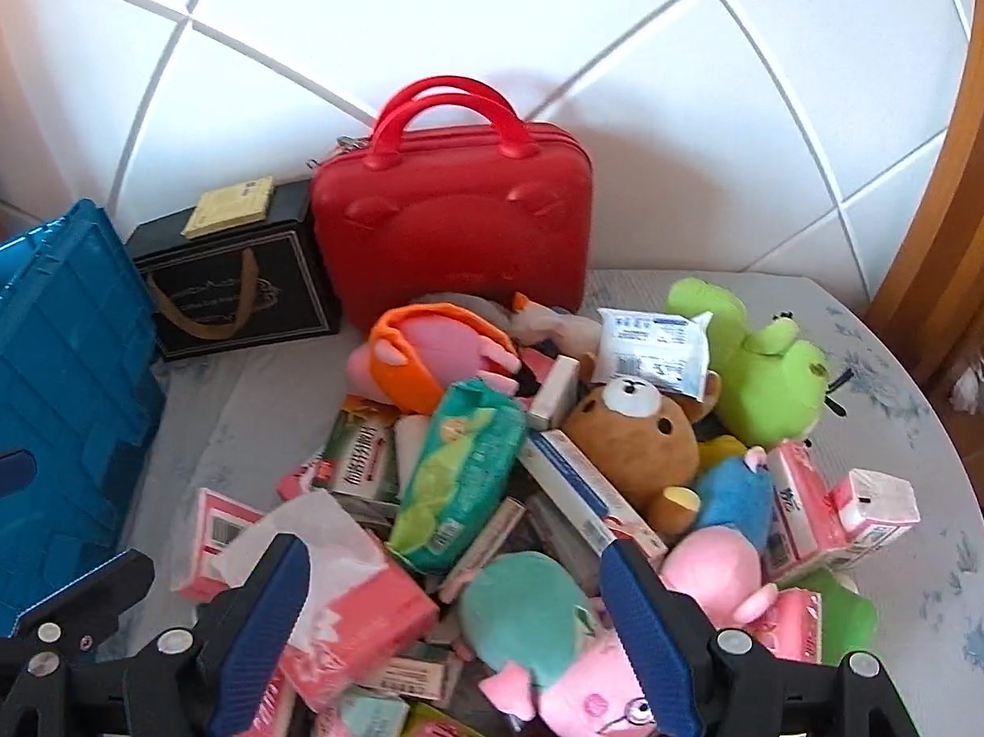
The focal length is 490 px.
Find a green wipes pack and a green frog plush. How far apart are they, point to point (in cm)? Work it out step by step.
Green wipes pack: at (459, 480), depth ≈ 34.9 cm
Green frog plush: at (771, 361), depth ≈ 39.8 cm
Offset across the image ≈ 31.8 cm
Depth offset = 39.8 - 34.9 = 4.9 cm
Total distance = √(offset across the image² + depth offset²) = √(31.8² + 4.9²) = 32.2 cm
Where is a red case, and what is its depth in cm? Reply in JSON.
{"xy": [451, 217], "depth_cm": 44.4}
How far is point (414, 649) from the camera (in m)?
0.367
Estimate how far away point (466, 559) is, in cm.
37.6
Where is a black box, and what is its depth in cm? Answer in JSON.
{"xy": [234, 290], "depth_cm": 54.4}
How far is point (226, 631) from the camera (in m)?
0.078
